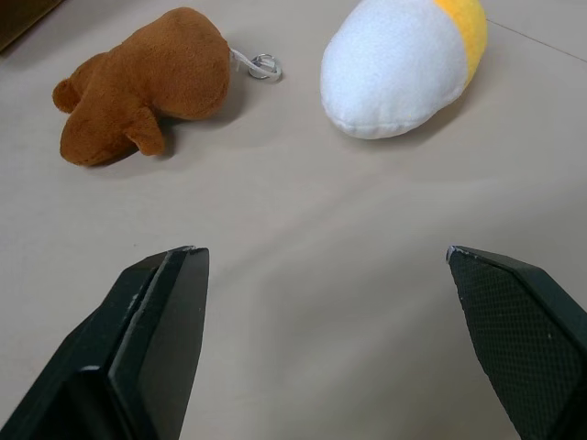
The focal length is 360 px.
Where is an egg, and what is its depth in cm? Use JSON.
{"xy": [399, 65], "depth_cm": 15.0}
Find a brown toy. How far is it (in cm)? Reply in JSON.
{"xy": [142, 85], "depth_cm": 18.1}
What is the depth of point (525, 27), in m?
0.20
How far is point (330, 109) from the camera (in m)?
0.17
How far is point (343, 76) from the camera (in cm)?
16.0
